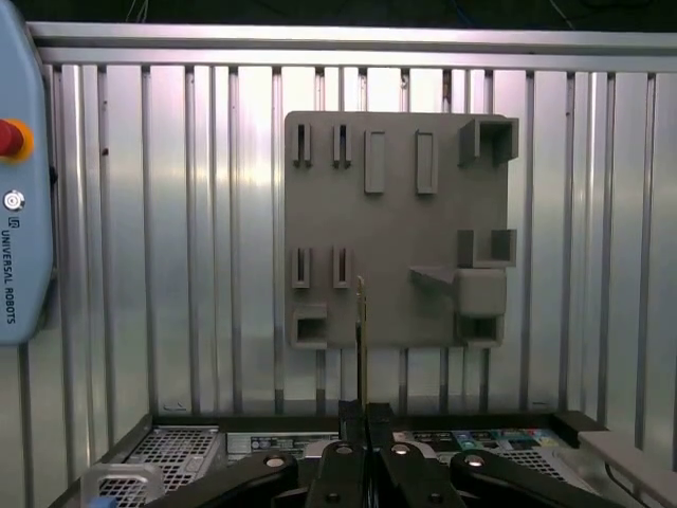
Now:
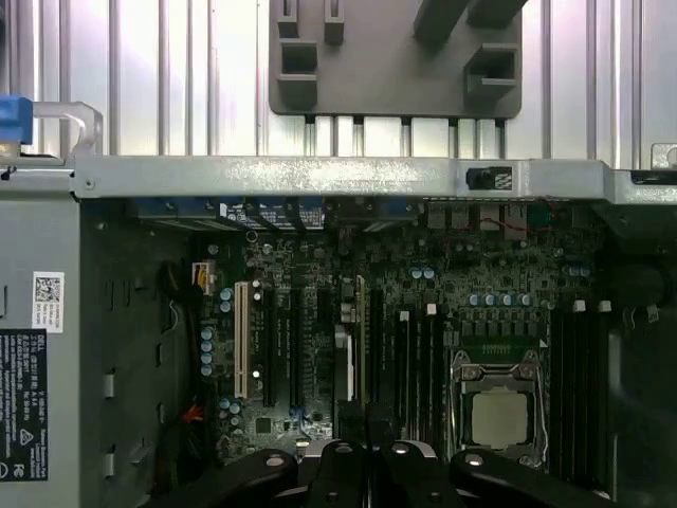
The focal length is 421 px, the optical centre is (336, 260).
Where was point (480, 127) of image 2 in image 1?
[468, 353]
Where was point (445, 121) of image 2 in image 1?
[438, 350]
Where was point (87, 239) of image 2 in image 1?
out of view
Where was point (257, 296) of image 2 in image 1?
out of view
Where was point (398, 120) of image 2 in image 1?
[396, 352]
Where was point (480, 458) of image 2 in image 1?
on the gripper
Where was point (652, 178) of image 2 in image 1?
out of view
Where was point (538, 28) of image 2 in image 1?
[521, 265]
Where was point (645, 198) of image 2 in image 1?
out of view
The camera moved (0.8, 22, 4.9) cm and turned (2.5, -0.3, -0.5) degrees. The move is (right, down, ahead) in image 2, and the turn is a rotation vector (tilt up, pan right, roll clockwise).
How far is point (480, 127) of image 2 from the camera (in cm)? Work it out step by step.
Same point in image 1: (468, 353)
Lens distortion: small
With the camera's turn undone = (468, 353) rotated by (-2.5, 0.3, 0.5) degrees = (471, 374)
Parallax in y = 374 - 127 = 247 px
Pixels from centre = 374 - 260 = 114 px
Depth = (focal length · move down - pixels from centre · move ahead) / parallax = (421 · 22 - 114 · 4.9) / 247 = (9262 - 558.6) / 247 = 8703.4 / 247 = 35.2 cm
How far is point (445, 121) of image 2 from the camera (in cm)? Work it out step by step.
Same point in image 1: (438, 350)
Lens distortion: small
With the camera's turn undone = (438, 350) rotated by (-2.5, 0.3, 0.5) degrees = (441, 370)
Parallax in y = 370 - 121 = 249 px
Pixels from centre = 370 - 260 = 110 px
Depth = (focal length · move down - pixels from centre · move ahead) / parallax = (421 · 22 - 110 · 4.9) / 249 = (9262 - 539) / 249 = 8723 / 249 = 35.0 cm
